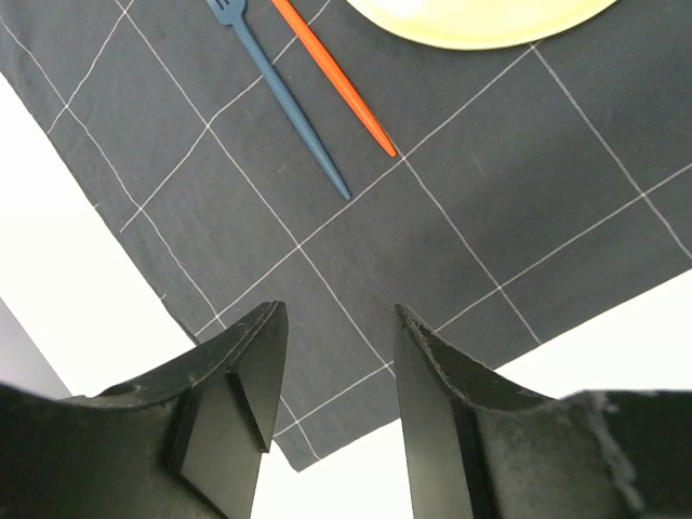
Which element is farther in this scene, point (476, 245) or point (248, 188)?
point (248, 188)

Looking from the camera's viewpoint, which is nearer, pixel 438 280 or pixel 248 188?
pixel 438 280

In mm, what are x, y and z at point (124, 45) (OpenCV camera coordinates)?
(-154, -149, 286)

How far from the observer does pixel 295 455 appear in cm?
31.5

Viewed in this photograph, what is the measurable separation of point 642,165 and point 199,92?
0.263m

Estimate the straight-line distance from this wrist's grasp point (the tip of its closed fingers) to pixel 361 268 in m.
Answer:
0.120

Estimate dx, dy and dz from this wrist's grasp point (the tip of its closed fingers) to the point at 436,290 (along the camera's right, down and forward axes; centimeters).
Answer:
(5.7, 0.0, 10.8)

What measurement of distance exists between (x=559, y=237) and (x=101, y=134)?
0.320 metres

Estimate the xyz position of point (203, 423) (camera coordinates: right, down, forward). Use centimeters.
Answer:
(-2.5, 2.7, 7.1)

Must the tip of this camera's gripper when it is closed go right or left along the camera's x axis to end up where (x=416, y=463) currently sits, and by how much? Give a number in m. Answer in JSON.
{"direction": "right", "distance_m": 0.019}

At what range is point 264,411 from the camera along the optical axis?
0.375 feet

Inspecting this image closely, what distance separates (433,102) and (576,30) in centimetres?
7.6

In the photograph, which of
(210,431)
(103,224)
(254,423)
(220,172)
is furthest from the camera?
(103,224)

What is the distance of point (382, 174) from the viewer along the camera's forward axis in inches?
9.99

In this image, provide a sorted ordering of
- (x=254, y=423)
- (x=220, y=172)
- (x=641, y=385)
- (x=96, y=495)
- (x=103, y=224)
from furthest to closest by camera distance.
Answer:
(x=103, y=224)
(x=220, y=172)
(x=641, y=385)
(x=254, y=423)
(x=96, y=495)

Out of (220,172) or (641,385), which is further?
(220,172)

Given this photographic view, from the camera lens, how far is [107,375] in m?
0.366

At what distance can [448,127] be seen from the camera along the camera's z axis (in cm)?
23.7

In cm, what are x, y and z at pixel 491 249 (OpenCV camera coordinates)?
(8.1, -0.8, 24.3)

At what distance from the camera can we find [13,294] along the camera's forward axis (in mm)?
383

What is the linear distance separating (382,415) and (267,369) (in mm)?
189

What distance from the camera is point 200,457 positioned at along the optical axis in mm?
69

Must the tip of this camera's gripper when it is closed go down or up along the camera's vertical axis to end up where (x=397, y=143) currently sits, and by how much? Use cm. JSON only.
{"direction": "up", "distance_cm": 8.7}

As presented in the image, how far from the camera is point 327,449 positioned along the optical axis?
1.002 feet

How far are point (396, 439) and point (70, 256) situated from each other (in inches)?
11.73

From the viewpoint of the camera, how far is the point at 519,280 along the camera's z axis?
9.53 inches

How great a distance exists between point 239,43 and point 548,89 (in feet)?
0.602
